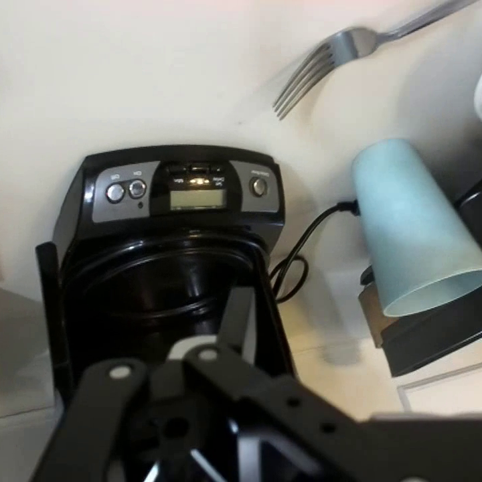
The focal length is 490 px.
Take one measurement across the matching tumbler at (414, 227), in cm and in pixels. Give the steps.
Real size: about 14.4 cm
Endpoints: (383, 141), (443, 304)
Apparent size = sqrt((443 - 383)^2 + (304 - 141)^2) = 174 px
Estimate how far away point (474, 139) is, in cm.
43.9
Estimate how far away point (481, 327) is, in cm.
42.5
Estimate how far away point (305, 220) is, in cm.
47.9
